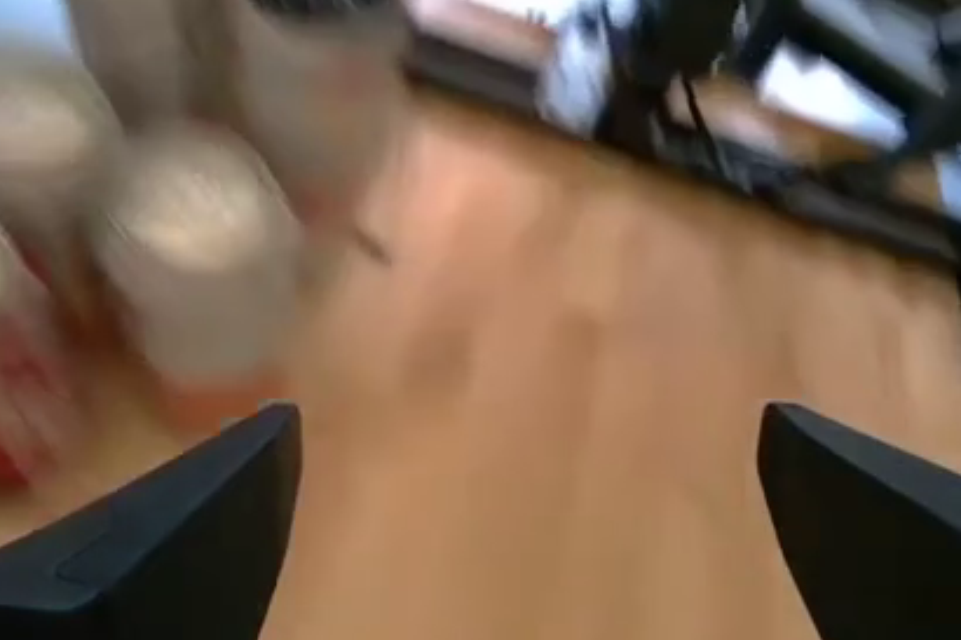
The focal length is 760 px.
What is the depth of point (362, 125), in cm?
29.5
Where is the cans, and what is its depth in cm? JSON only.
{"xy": [120, 226], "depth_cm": 24.4}
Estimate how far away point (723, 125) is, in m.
0.75
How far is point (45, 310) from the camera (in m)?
0.26
